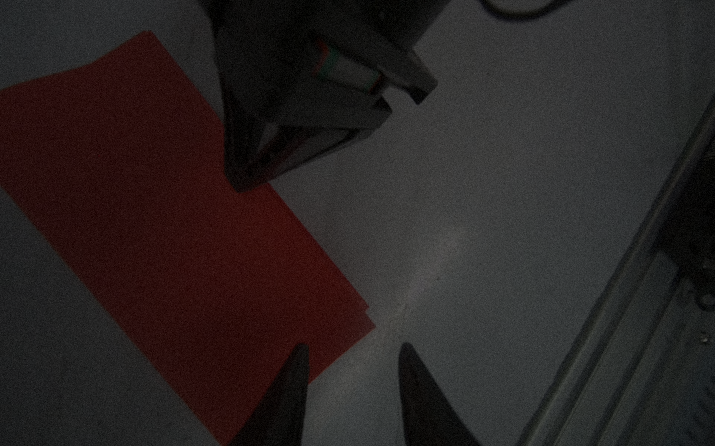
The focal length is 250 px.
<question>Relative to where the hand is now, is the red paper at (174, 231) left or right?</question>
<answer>left</answer>
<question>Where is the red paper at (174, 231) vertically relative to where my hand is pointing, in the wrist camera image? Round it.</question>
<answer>2 cm up</answer>
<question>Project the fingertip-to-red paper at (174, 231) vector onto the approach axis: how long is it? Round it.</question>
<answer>6 cm</answer>
